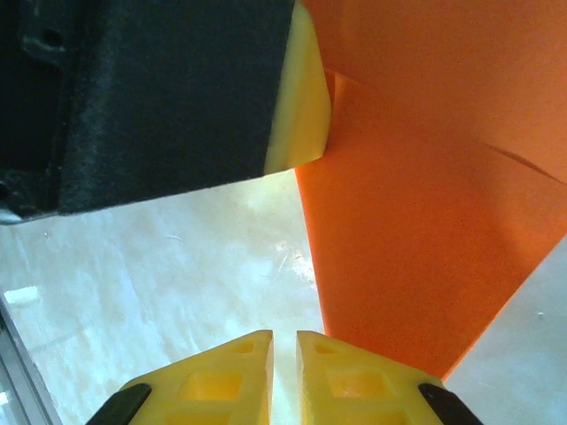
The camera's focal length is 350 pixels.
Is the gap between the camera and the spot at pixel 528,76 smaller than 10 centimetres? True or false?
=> true
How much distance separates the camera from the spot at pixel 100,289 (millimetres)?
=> Looks like 181 millimetres.
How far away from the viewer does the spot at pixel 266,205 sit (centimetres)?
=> Close to 11.9 centimetres.
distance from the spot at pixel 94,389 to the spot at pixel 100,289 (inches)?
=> Looks like 2.3 inches.
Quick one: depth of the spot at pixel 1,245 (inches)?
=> 9.9 inches from the camera.
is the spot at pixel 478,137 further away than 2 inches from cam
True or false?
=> true
